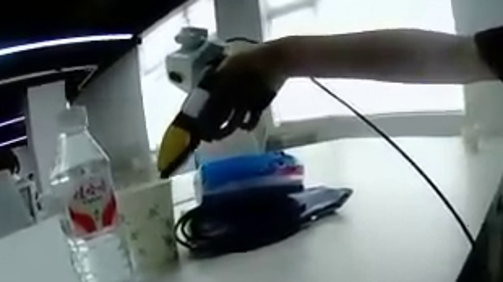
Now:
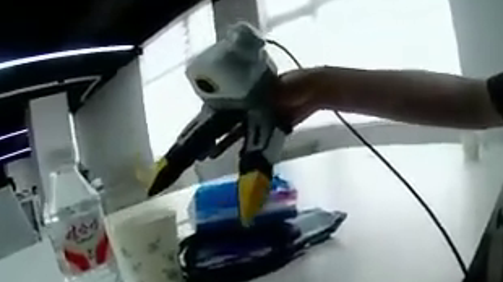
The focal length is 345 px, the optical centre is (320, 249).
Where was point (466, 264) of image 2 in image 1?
[473, 235]
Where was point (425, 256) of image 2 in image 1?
[430, 232]
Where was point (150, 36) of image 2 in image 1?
[149, 26]
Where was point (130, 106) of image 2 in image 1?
[128, 95]
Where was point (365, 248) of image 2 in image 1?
[370, 223]
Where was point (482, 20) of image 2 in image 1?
[483, 16]
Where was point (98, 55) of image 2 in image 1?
[97, 44]
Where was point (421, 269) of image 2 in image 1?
[425, 245]
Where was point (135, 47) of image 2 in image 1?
[134, 37]
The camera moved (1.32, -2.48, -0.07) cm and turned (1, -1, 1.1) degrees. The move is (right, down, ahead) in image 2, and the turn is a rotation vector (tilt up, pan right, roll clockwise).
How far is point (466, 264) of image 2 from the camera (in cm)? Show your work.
Same point in image 1: (473, 235)
Lens distortion: too large to triangulate
Depth ≈ 32.0 cm
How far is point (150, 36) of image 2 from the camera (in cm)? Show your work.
Same point in image 1: (149, 26)
Lens distortion: too large to triangulate
Depth ≈ 349.3 cm
